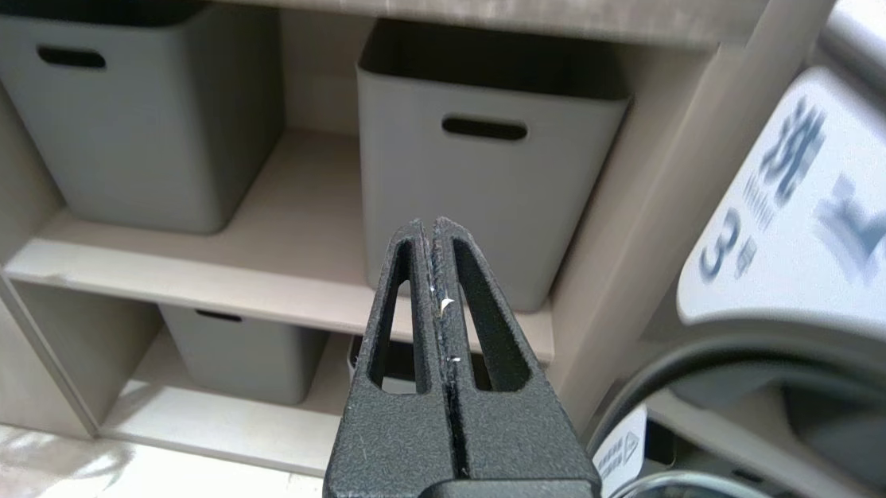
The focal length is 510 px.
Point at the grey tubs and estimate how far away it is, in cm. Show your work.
Pixel: (487, 157)
Opposite edges: (360, 152), (596, 181)
Apparent size = sqrt((596 - 360)^2 + (181 - 152)^2) = 238 px
True size: about 23.8 cm
Distance = focal length * true size / apparent size = 510 * 23.8 / 238 = 51.0 cm
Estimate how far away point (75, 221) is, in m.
0.74
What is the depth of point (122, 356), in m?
0.97
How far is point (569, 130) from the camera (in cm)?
46.7
